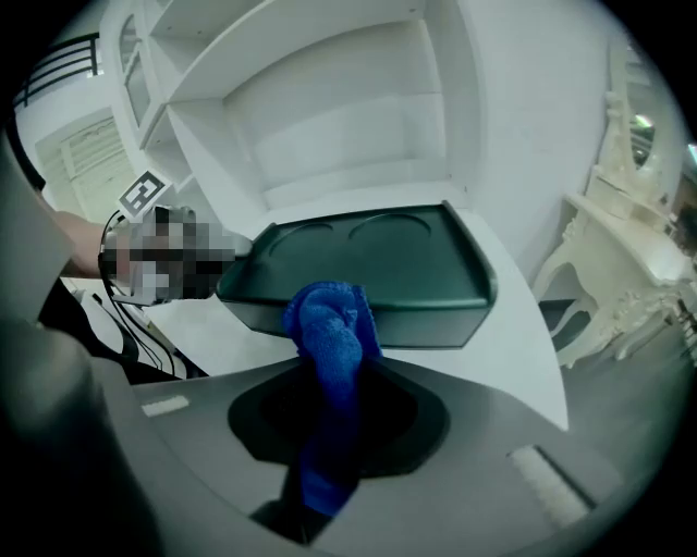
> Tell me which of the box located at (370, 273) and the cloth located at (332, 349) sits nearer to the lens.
The cloth
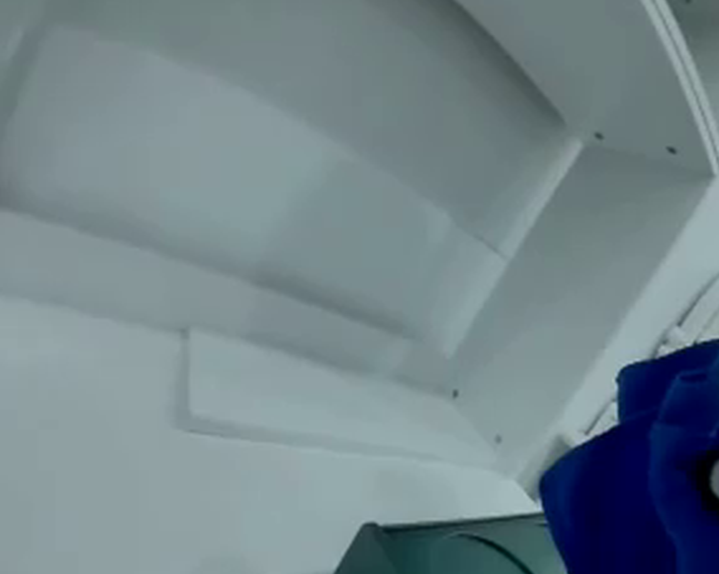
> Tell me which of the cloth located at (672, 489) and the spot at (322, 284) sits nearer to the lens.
The cloth located at (672, 489)
